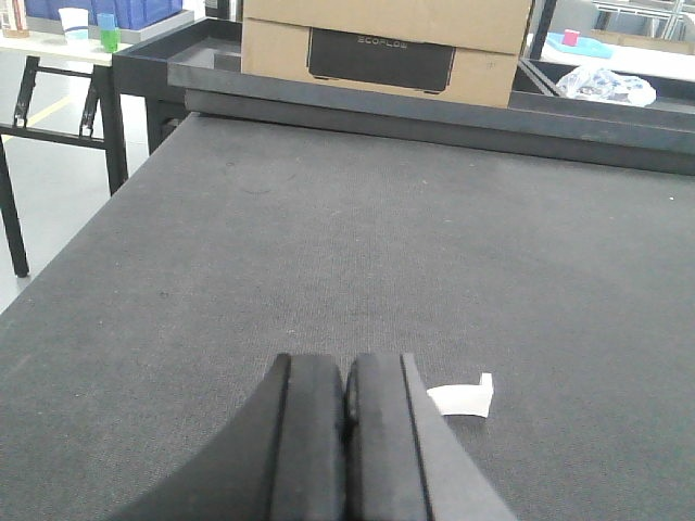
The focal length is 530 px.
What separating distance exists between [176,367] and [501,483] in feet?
0.86

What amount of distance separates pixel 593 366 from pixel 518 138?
53.8 cm

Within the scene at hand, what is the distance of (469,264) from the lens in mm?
626

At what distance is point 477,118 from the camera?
924mm

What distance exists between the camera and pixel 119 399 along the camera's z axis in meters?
0.41

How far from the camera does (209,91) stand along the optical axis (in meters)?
0.93

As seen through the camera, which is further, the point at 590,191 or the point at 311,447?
the point at 590,191

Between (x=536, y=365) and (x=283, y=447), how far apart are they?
0.46 metres

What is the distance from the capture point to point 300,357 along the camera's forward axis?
0.345 ft

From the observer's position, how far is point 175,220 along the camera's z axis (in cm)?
64.2

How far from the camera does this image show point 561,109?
1167mm

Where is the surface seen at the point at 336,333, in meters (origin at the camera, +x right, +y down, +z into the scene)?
(0.001, 0.090, 0.496)

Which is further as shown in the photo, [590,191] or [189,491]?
[590,191]

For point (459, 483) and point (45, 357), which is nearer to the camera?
point (459, 483)

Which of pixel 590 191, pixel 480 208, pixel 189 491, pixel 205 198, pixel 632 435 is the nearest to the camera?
pixel 189 491

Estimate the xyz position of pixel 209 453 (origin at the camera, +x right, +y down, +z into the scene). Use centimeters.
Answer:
(-1.8, 3.1, 7.8)

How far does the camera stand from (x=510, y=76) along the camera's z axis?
0.92 m

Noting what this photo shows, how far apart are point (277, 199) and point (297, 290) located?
203mm

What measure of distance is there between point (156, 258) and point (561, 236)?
507 mm

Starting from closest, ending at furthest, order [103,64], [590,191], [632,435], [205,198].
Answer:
[632,435]
[205,198]
[590,191]
[103,64]

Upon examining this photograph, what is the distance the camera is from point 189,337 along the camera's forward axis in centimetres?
47.3

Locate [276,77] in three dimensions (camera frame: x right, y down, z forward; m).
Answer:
(-0.098, -0.269, 0.913)

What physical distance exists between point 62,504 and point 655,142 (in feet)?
3.22
